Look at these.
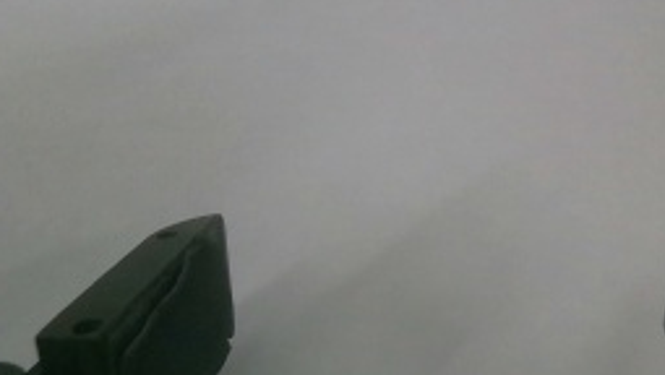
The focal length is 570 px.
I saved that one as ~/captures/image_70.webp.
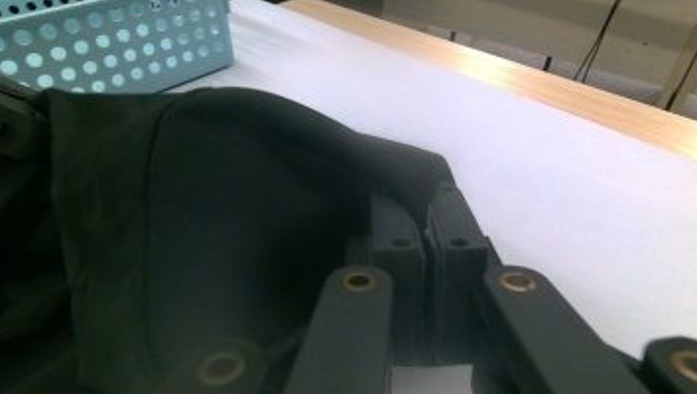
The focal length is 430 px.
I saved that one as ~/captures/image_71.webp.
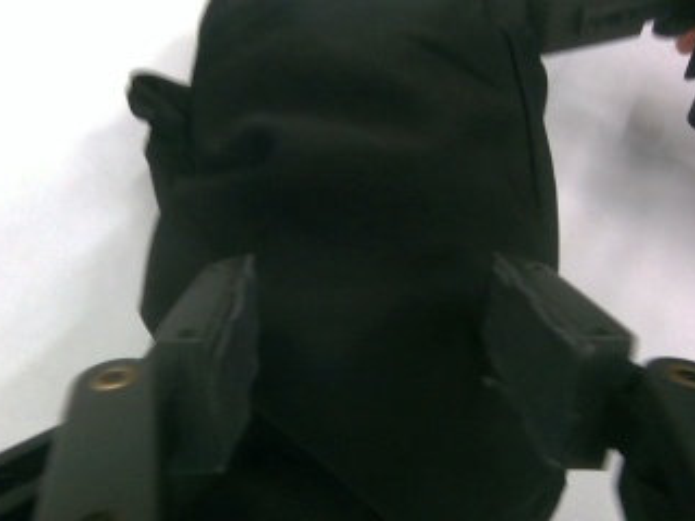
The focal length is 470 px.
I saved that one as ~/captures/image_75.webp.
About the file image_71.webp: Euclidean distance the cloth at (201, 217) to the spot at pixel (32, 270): 0.123 metres
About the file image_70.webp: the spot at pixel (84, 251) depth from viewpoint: 0.127 metres
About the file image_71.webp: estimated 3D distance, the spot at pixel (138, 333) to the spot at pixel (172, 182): 0.048 metres
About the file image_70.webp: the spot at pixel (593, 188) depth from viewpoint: 0.156 metres
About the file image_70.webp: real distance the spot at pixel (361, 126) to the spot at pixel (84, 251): 0.073 metres
